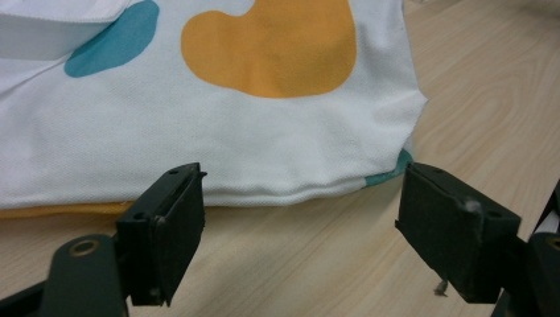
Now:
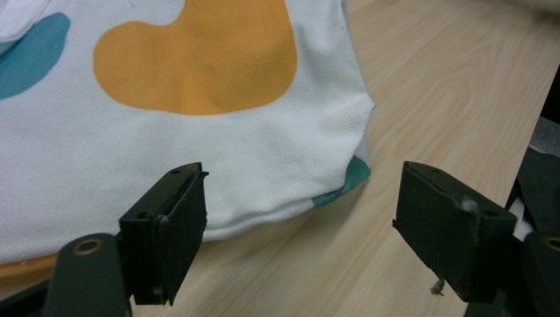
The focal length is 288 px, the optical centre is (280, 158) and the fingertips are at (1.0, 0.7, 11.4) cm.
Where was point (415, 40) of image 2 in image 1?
[460, 47]
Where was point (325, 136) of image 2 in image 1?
[379, 124]
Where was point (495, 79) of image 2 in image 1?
[540, 91]
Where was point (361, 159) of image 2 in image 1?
[407, 150]
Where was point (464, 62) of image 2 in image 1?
[508, 72]
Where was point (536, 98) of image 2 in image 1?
out of view
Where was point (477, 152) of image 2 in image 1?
[517, 157]
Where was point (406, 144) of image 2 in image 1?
[447, 144]
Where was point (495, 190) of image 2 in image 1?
[535, 194]
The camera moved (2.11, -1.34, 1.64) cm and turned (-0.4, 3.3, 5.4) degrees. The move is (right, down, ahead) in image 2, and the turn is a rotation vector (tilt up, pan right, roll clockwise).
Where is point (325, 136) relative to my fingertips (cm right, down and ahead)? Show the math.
Same point in image 1: (379, 124)
Lens distortion: small
Corrected for the turn = (379, 124) rotated by (0.4, -3.3, -5.4) degrees = (357, 114)
Disparity in x = 357 - 325 = 32 px
Pixels from centre = 357 - 280 = 77 px
Depth = (focal length * move right - pixels from centre * move ahead) / disparity = (288 * 2.11 - 77 * 1.64) / 32 = (607.68 - 126.28) / 32 = 481.4 / 32 = 15.0 cm
Right of the camera = (x - centre x) * depth / focal length = (325 - 280) * 15.0 / 288 = 2.3 cm
Down from the camera = (y - centre y) * depth / focal length = (136 - 158) * 15.0 / 288 = -1.1 cm
Offset = (right, down, depth) - fingertips = (2.3, -1.1, 15.0) - (1.0, 0.7, 11.4) = (1.3, -1.8, 3.6) cm
Between the fingers? no
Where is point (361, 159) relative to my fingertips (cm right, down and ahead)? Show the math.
Same point in image 1: (407, 150)
Lens distortion: small
Corrected for the turn = (407, 150) rotated by (0.4, -3.3, -5.4) degrees = (386, 137)
Disparity in x = 386 - 361 = 25 px
Pixels from centre = 386 - 280 = 106 px
Depth = (focal length * move right - pixels from centre * move ahead) / disparity = (288 * 2.11 - 106 * 1.64) / 25 = (607.68 - 173.84) / 25 = 433.84 / 25 = 17.4 cm
Right of the camera = (x - centre x) * depth / focal length = (361 - 280) * 17.4 / 288 = 4.9 cm
Down from the camera = (y - centre y) * depth / focal length = (159 - 158) * 17.4 / 288 = 0.1 cm
Offset = (right, down, depth) - fingertips = (4.9, 0.1, 17.4) - (1.0, 0.7, 11.4) = (3.9, -0.6, 6.0) cm
Between the fingers? no
